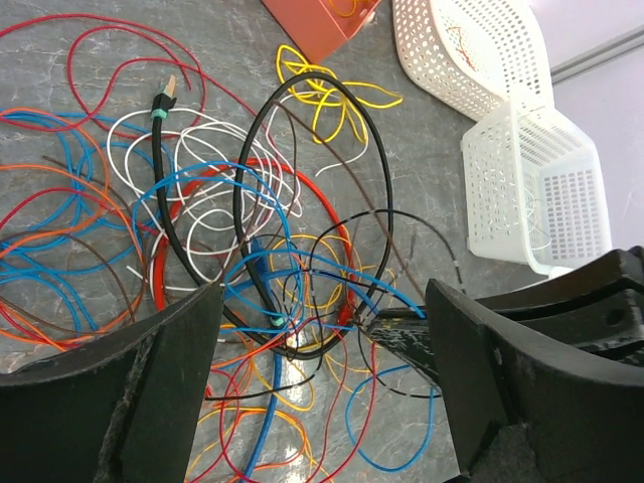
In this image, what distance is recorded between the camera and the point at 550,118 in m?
0.619

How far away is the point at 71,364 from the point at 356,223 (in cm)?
38.4

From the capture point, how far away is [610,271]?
0.539ft

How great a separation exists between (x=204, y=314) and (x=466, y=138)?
0.571m

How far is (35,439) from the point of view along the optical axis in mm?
55

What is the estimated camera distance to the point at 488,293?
1.980ft

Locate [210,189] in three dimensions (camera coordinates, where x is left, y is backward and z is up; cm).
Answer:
(10.0, -33.6, 4.6)

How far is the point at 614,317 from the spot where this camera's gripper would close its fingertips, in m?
0.112

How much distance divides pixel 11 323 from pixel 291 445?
0.233 m

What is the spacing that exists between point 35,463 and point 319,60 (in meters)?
0.443

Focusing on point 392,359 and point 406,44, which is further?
point 406,44

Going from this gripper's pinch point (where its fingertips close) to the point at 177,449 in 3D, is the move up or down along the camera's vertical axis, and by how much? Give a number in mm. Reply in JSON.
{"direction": "down", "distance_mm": 36}

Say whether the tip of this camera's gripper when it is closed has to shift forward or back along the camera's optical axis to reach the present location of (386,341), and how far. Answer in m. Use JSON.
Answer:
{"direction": "forward", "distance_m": 0.062}

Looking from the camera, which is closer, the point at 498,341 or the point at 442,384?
the point at 498,341

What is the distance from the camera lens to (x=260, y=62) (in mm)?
397

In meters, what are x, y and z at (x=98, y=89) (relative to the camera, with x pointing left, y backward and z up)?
(0.173, -0.294, 0.116)

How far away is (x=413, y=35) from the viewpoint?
513 mm

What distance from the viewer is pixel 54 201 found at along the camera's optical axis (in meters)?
0.263

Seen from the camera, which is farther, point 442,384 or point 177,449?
point 442,384

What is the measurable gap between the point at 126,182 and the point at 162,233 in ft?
0.149

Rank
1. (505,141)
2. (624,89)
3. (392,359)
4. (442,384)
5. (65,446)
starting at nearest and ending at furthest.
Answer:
(65,446)
(442,384)
(392,359)
(505,141)
(624,89)

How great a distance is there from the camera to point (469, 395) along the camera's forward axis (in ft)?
0.341

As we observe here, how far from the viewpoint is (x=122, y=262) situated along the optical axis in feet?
0.929

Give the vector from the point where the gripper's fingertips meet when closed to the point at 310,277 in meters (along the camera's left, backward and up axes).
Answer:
(0.015, -0.239, -0.015)

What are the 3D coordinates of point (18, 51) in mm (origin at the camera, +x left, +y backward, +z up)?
(210, -266, 130)

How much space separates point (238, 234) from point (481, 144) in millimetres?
417

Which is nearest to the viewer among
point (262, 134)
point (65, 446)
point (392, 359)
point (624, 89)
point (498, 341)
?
point (65, 446)
